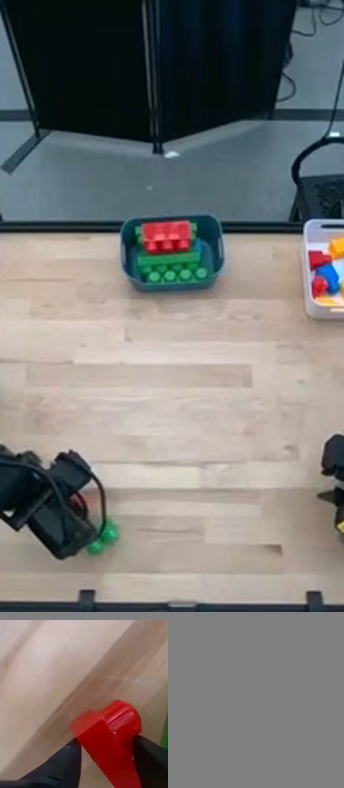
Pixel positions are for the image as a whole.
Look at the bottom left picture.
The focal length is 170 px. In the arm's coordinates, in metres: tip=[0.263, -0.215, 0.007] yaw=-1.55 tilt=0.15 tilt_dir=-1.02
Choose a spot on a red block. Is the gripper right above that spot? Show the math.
Red block: pixel (110, 747)
Going straight down, the gripper lands at: (102, 745)
Offset right in the image ≈ -0.002 m
Offset up in the image ≈ 0.010 m
Image right, in the arm's axes = (cos(yaw), sin(yaw)) = (cos(-1.55), sin(-1.55)) = (0.021, -1.000)
Image up, in the arm's axes = (-sin(yaw), cos(yaw)) = (1.000, 0.021)
Move = offset right × image right + offset up × image up = -0.002 × (0.021, -1.000) + 0.010 × (1.000, 0.021) = (0.010, 0.002) m
Target = tip + move = (0.263, -0.215) + (0.010, 0.002) = (0.273, -0.213) m
Distance to move = √(0.010² + 0.002²) = 0.010 m
Lined up (within 0.02 m)? 0.010 < 0.02, so yes
